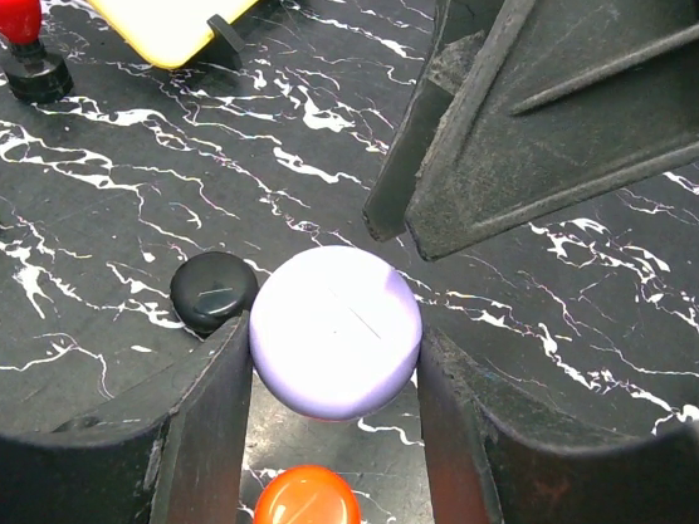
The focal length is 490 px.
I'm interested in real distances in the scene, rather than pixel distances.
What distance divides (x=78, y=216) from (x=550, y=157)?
0.942 ft

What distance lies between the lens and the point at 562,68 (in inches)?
4.18

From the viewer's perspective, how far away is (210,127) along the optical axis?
14.25 inches

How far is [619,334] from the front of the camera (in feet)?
1.08

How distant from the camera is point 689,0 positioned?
106 millimetres

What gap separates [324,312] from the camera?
0.13 metres

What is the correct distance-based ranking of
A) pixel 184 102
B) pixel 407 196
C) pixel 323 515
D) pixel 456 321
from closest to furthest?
pixel 407 196, pixel 323 515, pixel 456 321, pixel 184 102

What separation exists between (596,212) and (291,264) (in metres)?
0.33

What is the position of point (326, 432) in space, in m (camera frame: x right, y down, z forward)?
(-0.012, 0.091, 0.259)

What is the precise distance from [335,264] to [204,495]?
2.64 inches

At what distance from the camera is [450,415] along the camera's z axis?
3.97 inches

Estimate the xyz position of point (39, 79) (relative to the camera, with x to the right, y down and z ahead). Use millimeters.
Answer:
(-213, -125, 335)

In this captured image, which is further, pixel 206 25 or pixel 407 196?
pixel 206 25

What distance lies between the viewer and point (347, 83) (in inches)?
16.39

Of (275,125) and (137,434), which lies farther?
(275,125)

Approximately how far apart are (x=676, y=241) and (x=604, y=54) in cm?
34.8

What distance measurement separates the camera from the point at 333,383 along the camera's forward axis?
130mm
